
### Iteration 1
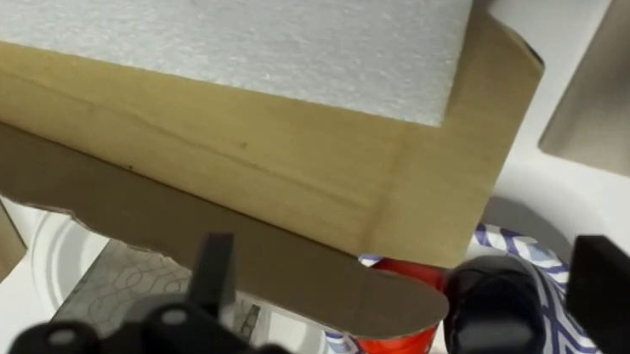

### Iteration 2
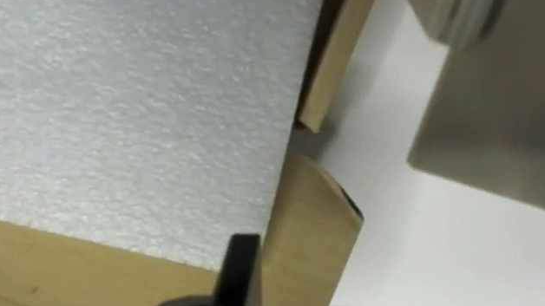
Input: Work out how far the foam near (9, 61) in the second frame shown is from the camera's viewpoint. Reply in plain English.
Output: The camera sees the foam near (9, 61) in the second frame shown at a depth of 22.1 cm.
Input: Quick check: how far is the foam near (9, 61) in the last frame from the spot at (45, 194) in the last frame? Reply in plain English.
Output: A straight line from the foam near (9, 61) in the last frame to the spot at (45, 194) in the last frame would be 4.6 cm long.
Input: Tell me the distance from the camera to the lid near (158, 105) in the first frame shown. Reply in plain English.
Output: Along the camera's viewing axis, the lid near (158, 105) in the first frame shown is 26.0 cm out.
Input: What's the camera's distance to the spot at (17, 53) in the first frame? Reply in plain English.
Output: The image puts the spot at (17, 53) in the first frame at a depth of 25.8 cm.
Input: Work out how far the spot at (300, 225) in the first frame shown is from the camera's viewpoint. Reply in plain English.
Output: The range from the camera to the spot at (300, 225) in the first frame shown is 26.7 cm.
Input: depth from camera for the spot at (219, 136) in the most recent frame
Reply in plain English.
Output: From the look of it, the spot at (219, 136) in the most recent frame is 22.3 cm from the camera.
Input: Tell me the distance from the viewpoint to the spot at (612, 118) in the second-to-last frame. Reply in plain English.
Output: The z-distance from the camera to the spot at (612, 118) in the second-to-last frame is 31.3 cm.
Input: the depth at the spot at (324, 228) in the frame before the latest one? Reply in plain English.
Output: The image puts the spot at (324, 228) in the frame before the latest one at a depth of 26.7 cm.
